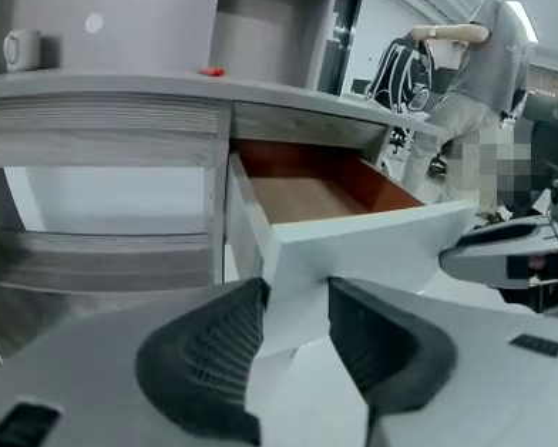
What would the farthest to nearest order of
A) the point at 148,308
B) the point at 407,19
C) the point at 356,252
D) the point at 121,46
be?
the point at 407,19, the point at 121,46, the point at 356,252, the point at 148,308

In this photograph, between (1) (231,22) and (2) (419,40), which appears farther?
(2) (419,40)

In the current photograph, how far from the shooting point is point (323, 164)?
0.315 m

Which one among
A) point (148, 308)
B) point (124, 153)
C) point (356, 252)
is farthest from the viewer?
point (124, 153)

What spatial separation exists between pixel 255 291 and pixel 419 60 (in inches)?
52.99

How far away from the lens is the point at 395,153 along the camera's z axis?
9.957 ft

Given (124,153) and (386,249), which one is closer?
(386,249)

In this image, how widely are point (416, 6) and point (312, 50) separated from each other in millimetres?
3979

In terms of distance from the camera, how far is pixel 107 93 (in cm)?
12.8

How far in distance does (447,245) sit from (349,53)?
368.2 centimetres

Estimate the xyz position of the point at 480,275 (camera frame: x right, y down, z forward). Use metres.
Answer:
(0.154, 0.049, 0.131)

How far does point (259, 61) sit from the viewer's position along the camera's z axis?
460mm

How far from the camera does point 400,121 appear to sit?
0.623 feet

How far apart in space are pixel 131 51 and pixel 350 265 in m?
0.619

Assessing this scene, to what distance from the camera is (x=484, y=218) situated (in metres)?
1.651

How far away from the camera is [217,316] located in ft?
0.271

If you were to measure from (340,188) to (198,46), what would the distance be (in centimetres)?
38.4

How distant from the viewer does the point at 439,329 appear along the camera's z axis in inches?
2.39

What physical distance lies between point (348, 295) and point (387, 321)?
27 mm

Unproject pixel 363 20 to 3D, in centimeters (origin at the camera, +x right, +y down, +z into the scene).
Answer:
(128.6, -307.6, 222.4)

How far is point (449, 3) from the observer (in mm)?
1609

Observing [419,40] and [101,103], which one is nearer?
[101,103]

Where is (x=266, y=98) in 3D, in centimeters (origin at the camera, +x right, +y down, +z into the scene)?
(-1.0, -8.9, 13.8)
